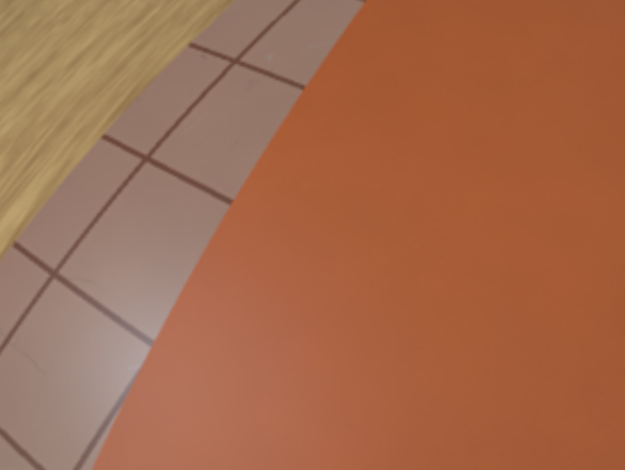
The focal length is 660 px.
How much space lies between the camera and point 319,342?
16.2cm

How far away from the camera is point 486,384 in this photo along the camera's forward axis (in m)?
0.15

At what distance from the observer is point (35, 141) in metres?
1.12

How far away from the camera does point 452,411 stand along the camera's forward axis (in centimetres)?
14.7

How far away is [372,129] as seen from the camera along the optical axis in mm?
193

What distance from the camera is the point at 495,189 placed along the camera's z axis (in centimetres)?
17.6

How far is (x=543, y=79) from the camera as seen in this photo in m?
0.19

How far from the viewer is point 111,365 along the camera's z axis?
0.17 metres
